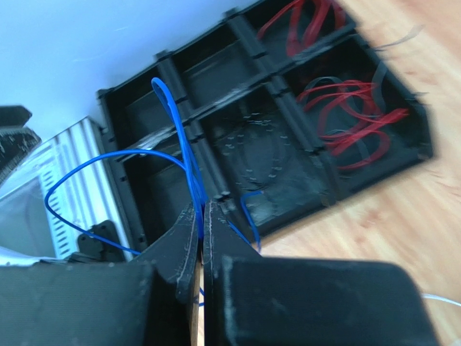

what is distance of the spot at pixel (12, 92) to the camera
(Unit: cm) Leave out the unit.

44.7

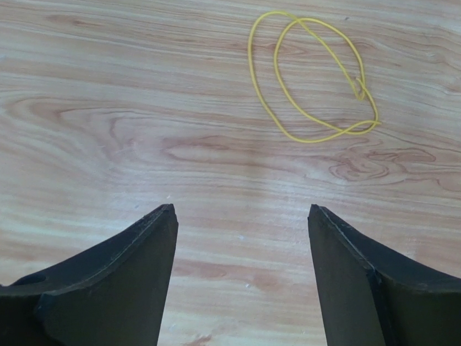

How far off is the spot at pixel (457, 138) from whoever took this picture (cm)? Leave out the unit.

26.6

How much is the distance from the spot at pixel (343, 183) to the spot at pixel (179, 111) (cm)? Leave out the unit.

13.7

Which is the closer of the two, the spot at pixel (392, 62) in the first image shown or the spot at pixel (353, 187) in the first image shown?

spot at pixel (353, 187) in the first image shown

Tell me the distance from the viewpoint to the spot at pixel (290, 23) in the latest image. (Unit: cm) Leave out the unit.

25.6

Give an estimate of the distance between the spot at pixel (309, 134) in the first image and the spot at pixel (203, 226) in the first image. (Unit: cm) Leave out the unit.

29.0

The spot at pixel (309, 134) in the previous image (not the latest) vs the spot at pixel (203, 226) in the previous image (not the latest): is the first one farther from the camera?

yes

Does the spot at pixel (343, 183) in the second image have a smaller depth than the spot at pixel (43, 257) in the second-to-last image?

yes

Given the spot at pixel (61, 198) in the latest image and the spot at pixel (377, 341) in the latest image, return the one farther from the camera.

spot at pixel (61, 198) in the latest image

